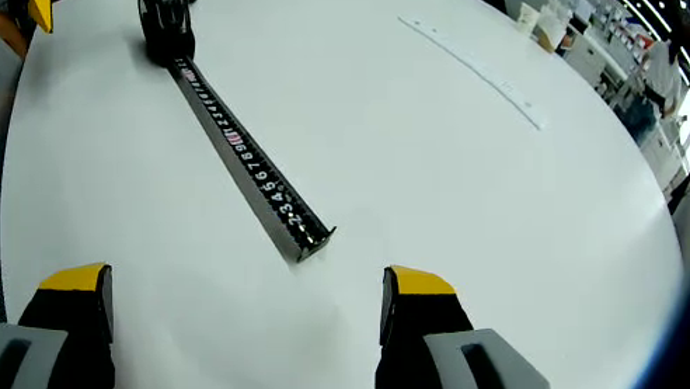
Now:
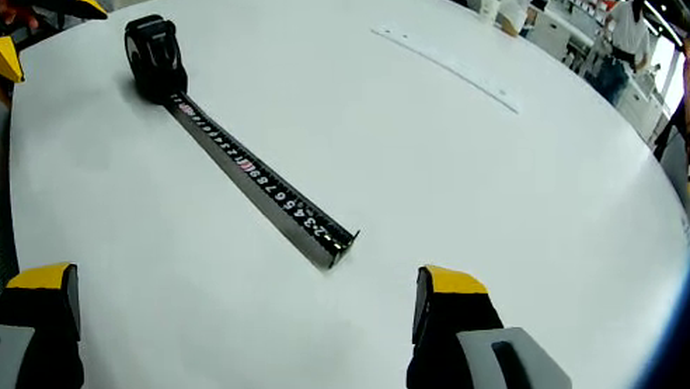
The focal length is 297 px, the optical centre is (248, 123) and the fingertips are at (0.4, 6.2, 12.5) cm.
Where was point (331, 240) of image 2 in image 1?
[304, 232]
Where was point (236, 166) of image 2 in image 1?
[223, 138]
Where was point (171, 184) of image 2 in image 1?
[158, 148]
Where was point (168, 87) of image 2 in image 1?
[174, 51]
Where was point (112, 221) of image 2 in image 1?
[95, 178]
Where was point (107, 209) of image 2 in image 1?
[92, 166]
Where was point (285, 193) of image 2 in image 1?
[267, 172]
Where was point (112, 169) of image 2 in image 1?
[109, 128]
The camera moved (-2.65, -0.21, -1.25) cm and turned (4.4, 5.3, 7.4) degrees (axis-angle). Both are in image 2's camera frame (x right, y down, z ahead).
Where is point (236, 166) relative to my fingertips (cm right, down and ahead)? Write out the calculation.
Same point in image 1: (223, 138)
Lens distortion: small
With the camera's turn undone = (223, 138) rotated by (-4.4, -5.3, -7.4) degrees = (198, 166)
Shift in x = 198 − 236 = -38 px
Pixels from centre = 198 − 248 = -50 px
Depth = (focal length × move right − pixels from centre × move ahead) / shift = (297 × (-2.65) − (-50) × (-1.25)) / (-38) = (-787.05 − 62.5) / (-38) = -849.55 / (-38) = 22.4 cm
Right of the camera = (x − centre x) × depth / focal length = (236 − 248) × 22.4 / 297 = -0.9 cm
Down from the camera = (y − centre y) × depth / focal length = (166 − 123) × 22.4 / 297 = 3.2 cm
From the fingertips = (right, down, depth) − fingertips = (-0.9, 3.2, 22.4) − (0.4, 6.2, 12.5) = (-1.3, -3.0, 9.9) cm
If I closed now, would that point be between the fingertips? no
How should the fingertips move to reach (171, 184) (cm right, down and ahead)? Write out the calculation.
Same point in image 1: (158, 148)
Lens distortion: small
With the camera's turn undone = (158, 148) rotated by (-4.4, -5.3, -7.4) degrees = (132, 186)
Shift in x = 132 − 171 = -39 px
Pixels from centre = 132 − 248 = -116 px
Depth = (focal length × move right − pixels from centre × move ahead) / shift = (297 × (-2.65) − (-116) × (-1.25)) / (-39) = (-787.05 − 145) / (-39) = -932.05 / (-39) = 23.9 cm
Right of the camera ≈ -6.4 cm
Down from the camera ≈ 5.1 cm
From the fingertips = (right, down, depth) − fingertips = (-6.4, 5.1, 23.9) − (0.4, 6.2, 12.5) = (-6.8, -1.1, 11.4) cm
If I closed now, would that point be between the fingertips? no
